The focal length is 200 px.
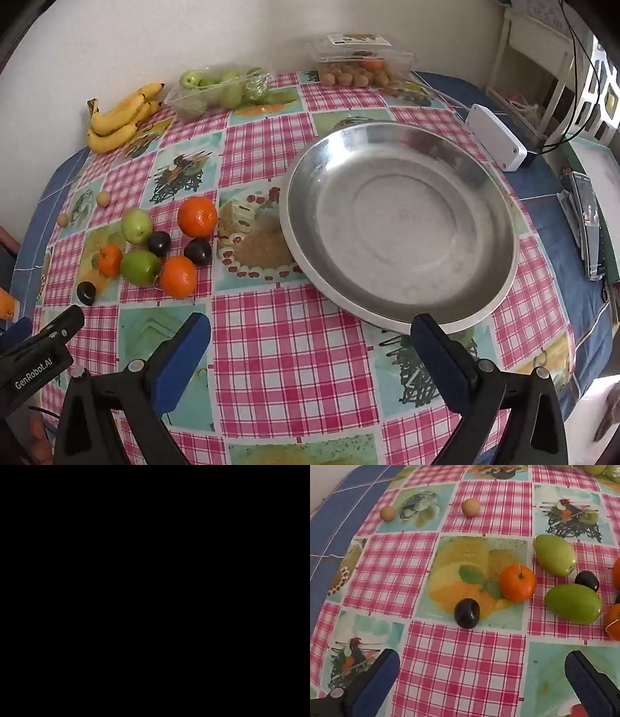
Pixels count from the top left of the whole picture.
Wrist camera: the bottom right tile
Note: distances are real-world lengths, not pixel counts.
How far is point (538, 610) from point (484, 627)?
0.058 m

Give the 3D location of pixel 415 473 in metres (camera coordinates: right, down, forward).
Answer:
(-0.113, -0.255, 0.372)

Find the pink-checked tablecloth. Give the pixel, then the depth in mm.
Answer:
(464,675), 177 mm

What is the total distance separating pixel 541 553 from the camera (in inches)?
7.54

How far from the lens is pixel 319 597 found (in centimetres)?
26.6

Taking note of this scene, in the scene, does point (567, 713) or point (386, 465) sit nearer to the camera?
point (567, 713)

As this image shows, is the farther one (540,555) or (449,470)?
(449,470)

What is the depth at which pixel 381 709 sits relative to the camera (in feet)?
0.566

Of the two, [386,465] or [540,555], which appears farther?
[386,465]

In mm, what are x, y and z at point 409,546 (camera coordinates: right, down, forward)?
(-79, -61, 266)

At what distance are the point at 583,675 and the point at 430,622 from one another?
0.163 meters

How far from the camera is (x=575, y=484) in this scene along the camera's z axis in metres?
0.266

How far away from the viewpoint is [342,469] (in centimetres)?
51.9

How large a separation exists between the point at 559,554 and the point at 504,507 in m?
0.127

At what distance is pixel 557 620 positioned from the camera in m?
0.183

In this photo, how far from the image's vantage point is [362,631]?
0.220 metres

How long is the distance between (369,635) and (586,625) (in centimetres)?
24.2

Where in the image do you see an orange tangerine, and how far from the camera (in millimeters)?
(517, 583), 181 millimeters

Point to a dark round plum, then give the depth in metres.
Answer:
[466,613], 0.183 metres

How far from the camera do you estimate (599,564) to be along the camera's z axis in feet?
0.655
